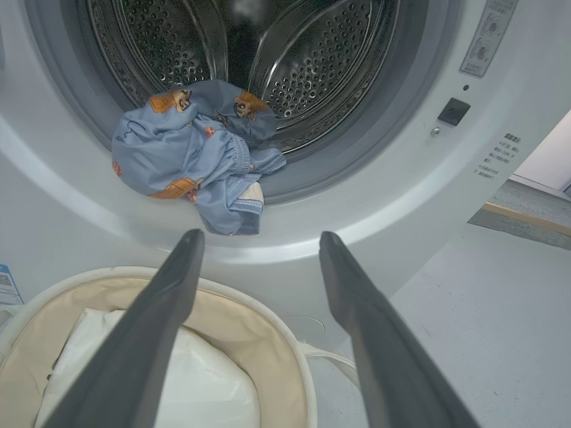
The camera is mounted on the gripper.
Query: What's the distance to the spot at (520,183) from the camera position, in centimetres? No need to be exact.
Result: 132 centimetres.
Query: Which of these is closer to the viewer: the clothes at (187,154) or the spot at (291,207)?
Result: The clothes at (187,154).
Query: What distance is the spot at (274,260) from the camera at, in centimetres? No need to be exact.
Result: 36 centimetres.
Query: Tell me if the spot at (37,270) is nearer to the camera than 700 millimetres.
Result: Yes.
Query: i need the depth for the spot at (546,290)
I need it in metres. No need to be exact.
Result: 0.95 metres.
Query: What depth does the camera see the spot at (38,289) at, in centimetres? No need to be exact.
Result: 37 centimetres.
